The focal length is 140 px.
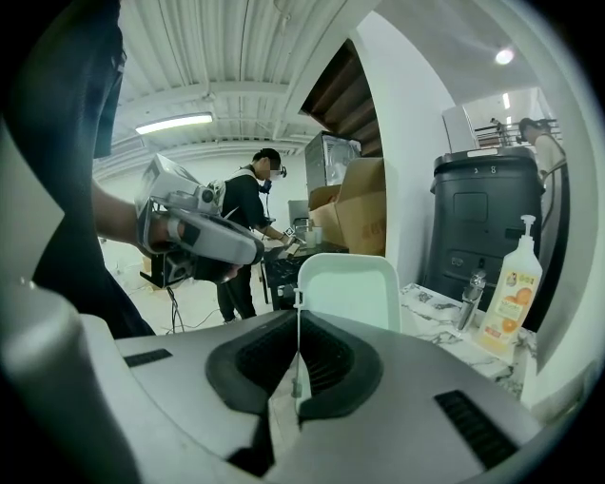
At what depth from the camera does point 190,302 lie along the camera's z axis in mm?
1641

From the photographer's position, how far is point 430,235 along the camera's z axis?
0.852 m

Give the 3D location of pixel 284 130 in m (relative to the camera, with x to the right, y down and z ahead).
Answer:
(-0.332, -2.103, 2.299)

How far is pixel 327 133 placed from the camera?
136.1 cm

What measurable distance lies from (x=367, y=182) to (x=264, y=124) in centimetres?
247.9

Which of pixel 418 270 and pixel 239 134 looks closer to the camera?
pixel 418 270

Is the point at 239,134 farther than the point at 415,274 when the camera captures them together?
Yes

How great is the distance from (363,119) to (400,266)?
1.981 meters

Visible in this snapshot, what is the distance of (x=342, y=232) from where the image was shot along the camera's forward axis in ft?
2.851

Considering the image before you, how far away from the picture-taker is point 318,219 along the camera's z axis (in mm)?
1133

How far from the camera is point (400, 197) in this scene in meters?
0.682

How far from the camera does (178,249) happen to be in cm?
15.4

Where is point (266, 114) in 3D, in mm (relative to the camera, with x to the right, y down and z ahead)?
(-603, -2154, 1910)

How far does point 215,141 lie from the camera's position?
225.5cm

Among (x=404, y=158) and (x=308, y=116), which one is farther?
(x=308, y=116)

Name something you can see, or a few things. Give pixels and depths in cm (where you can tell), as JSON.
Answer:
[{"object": "white soap dish", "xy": [349, 288], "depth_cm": 11.2}, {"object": "faucet", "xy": [469, 288]}]

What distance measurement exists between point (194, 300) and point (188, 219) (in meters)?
2.314

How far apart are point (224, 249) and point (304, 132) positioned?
3.102 m
